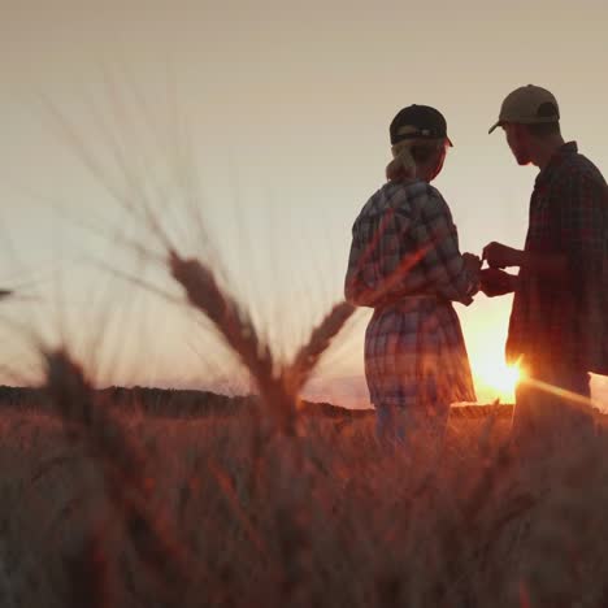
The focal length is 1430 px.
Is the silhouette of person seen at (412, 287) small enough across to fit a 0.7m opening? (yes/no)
Yes.
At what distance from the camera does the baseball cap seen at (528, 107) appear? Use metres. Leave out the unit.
4.82
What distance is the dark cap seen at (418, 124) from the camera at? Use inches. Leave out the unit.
180
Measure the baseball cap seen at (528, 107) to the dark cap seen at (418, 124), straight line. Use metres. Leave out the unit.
0.47
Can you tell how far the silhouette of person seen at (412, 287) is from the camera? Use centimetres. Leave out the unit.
449
